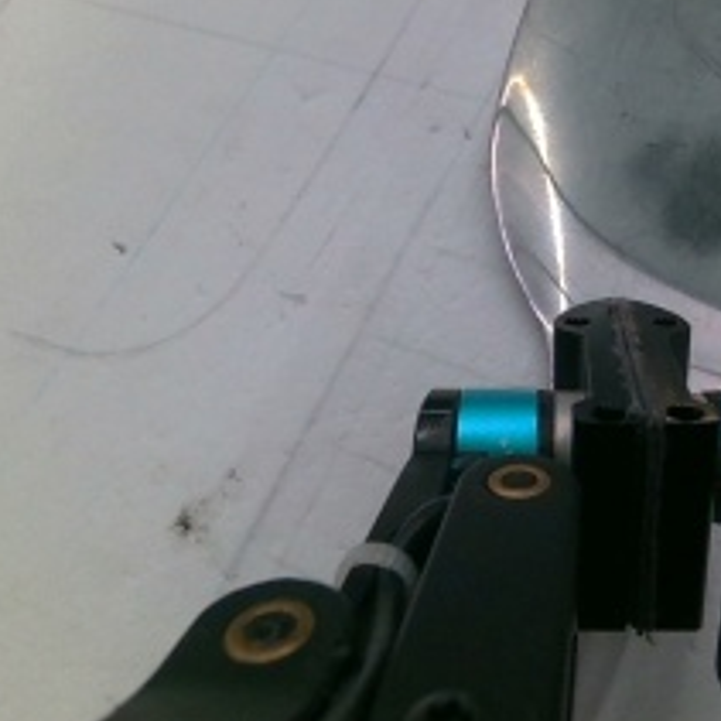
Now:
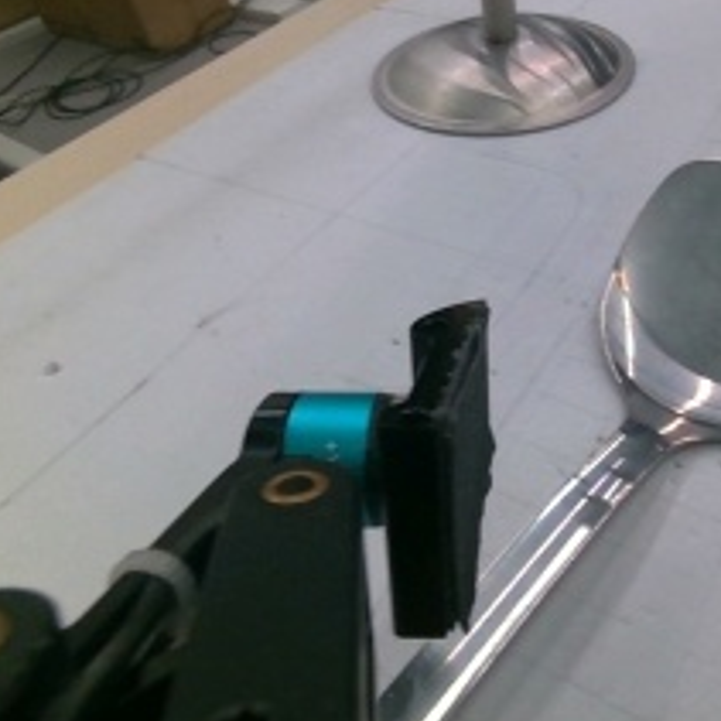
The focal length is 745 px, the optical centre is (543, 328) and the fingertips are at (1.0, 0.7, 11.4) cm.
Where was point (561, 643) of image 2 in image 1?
out of view
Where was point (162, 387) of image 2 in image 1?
out of view
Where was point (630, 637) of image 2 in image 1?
out of view
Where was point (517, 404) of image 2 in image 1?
[344, 361]
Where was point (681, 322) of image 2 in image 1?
[651, 167]
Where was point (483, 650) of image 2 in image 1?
out of view
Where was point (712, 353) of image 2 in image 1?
[709, 231]
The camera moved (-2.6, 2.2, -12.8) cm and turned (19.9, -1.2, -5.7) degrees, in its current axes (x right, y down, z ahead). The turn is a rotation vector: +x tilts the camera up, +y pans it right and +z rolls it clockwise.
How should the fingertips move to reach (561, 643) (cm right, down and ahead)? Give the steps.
In image 1: out of view, so can't triangulate
Depth ≈ 18.9 cm
Right of the camera = (x − centre x) × depth ÷ focal length = (561 − 543) × 18.9 ÷ 745 = 0.5 cm
Down from the camera = (y − centre y) × depth ÷ focal length = (643 − 328) × 18.9 ÷ 745 = 8.0 cm
From the fingertips = (right, down, depth) − fingertips = (0.5, 8.0, 18.9) − (1.0, 0.7, 11.4) = (-0.5, 7.3, 7.5) cm
Between the fingers? no
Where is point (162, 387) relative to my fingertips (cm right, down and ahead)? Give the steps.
In image 1: out of view, so can't triangulate
Depth ≈ 26.1 cm
Right of the camera ≈ -13.5 cm
Down from the camera ≈ 2.1 cm
From the fingertips = (right, down, depth) − fingertips = (-13.5, 2.1, 26.1) − (1.0, 0.7, 11.4) = (-14.5, 1.4, 14.7) cm
Between the fingers? no
